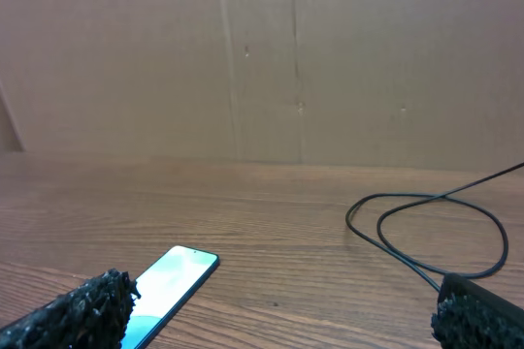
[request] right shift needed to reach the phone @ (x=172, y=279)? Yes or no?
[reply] No
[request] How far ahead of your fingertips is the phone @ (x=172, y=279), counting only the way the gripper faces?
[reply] It's 205 mm.
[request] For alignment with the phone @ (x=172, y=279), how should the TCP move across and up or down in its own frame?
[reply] Go 134 mm left and 190 mm down.
